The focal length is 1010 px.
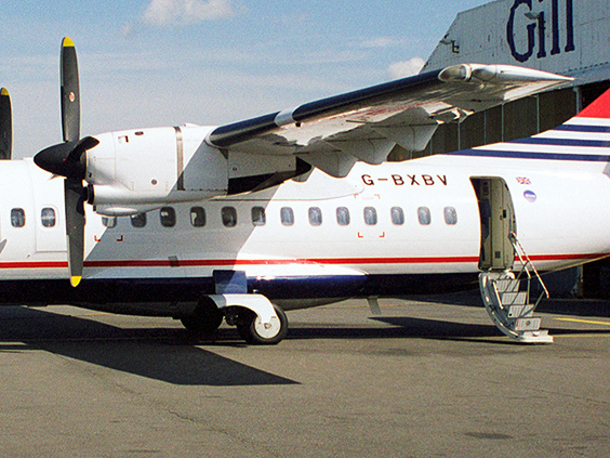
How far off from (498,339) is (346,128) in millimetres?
5995

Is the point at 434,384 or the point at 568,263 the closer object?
the point at 434,384

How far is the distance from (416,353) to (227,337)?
403 centimetres

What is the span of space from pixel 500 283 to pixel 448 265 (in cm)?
97

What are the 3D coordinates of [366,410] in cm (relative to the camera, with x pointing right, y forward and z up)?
(63, 1053, -190)

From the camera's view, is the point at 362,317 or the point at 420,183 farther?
the point at 362,317

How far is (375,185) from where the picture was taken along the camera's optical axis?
18.4 metres

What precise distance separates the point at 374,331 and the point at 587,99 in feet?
51.5

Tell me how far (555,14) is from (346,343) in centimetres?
2002

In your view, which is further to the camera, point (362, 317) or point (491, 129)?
point (491, 129)

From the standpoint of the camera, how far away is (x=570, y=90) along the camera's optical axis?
33.1 m

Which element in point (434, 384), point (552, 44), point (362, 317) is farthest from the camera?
point (552, 44)

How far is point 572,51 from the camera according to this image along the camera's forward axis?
33.2 m

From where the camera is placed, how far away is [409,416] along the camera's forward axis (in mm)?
10203

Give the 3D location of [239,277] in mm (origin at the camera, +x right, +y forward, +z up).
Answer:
(-1128, 17254, -838)

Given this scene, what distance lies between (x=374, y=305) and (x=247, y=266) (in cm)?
334

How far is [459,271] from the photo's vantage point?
18644 millimetres

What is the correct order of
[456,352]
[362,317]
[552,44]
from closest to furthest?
[456,352] → [362,317] → [552,44]

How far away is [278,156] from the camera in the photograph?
16.0m

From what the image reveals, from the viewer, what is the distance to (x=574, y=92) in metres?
32.9

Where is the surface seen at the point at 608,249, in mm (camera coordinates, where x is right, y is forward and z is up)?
(5601, 18930, -384)

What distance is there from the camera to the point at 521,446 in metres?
8.67

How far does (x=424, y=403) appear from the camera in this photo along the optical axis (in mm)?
11052
